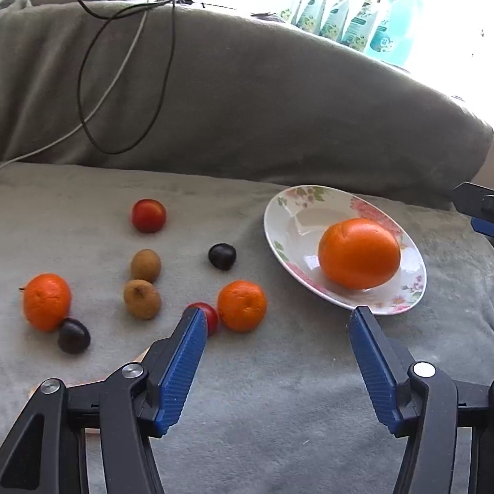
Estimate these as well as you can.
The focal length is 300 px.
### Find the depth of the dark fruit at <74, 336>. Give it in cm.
15.2 centimetres.

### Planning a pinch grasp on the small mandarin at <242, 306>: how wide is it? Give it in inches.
It's about 1.4 inches across.

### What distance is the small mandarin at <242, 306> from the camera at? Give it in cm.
I'd estimate 20.1 centimetres.

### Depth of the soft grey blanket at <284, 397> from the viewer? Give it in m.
Approximately 0.181 metres.

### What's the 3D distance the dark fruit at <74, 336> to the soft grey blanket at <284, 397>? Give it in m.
Best guess: 0.147 metres.

